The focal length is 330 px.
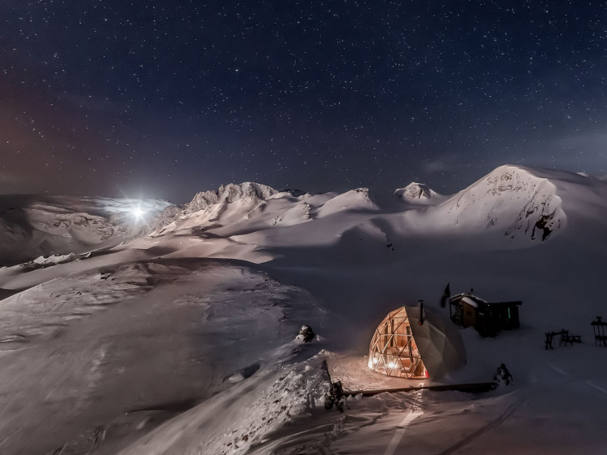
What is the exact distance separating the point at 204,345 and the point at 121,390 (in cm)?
417

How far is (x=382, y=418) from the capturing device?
330 inches

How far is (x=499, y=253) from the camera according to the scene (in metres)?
35.2

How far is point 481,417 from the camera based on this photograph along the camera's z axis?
8.02 meters

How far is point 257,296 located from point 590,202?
136ft

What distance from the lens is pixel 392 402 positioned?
9.82m

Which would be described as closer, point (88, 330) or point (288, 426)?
point (288, 426)

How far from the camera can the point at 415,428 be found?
731 cm

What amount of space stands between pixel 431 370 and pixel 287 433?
685cm

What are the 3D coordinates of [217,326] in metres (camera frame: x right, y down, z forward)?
(-5.10, 5.95, 19.45)

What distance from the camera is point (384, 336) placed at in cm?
1442

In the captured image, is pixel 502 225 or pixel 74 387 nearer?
pixel 74 387

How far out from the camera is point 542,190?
43.3 metres

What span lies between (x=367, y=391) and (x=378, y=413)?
1348 mm

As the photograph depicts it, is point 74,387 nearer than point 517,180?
Yes

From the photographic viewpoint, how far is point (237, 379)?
14.7 m

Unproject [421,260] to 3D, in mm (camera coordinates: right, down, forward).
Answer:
(13880, 3963, 38191)

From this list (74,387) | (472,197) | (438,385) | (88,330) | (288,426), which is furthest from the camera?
(472,197)

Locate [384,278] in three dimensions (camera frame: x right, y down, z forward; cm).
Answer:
(794, 503, 3168)

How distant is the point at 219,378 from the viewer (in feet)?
50.0

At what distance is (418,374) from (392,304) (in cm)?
1303

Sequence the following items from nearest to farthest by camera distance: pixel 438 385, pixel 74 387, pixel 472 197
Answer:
pixel 438 385
pixel 74 387
pixel 472 197

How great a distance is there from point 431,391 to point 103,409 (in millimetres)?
13177
